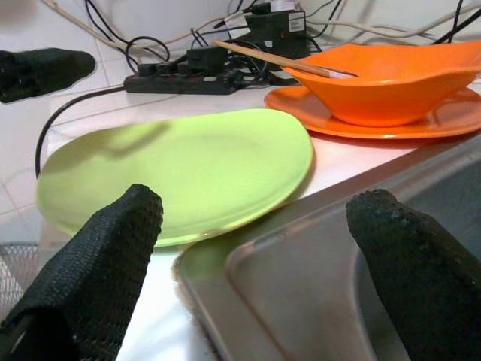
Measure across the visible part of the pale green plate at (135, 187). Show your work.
Real size ≈ 19.2 cm
Edge pixels: (37, 201), (309, 163)
Size in the image = √((309 - 37)² + (201 - 163)²) = 275 px
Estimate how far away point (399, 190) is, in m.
0.203
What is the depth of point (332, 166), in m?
0.237
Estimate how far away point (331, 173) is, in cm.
22.9
